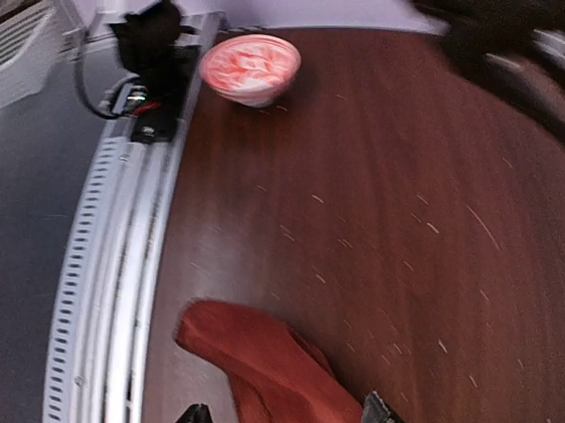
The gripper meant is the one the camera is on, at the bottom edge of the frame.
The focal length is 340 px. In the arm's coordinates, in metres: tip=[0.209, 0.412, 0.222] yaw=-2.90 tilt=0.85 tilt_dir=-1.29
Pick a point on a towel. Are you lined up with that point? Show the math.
Towel: pixel (284, 378)
Going straight down, the gripper lands at: (300, 401)
Error right in the image ≈ -0.012 m
Error up in the image ≈ 0.018 m
Image right, in the arm's axes = (cos(yaw), sin(yaw)) = (cos(-2.90), sin(-2.90)) = (-0.971, -0.239)
Image up, in the arm's axes = (-sin(yaw), cos(yaw)) = (0.239, -0.971)
Move = error right · image right + error up · image up = -0.012 · (-0.971, -0.239) + 0.018 · (0.239, -0.971) = (0.016, -0.015) m
Goal = tip + move = (0.209, 0.412) + (0.016, -0.015) = (0.225, 0.397) m
Distance to move = √(0.016² + (-0.015)²) = 0.022 m
Lined up (within 0.02 m)? 0.022 ≥ 0.02, so no
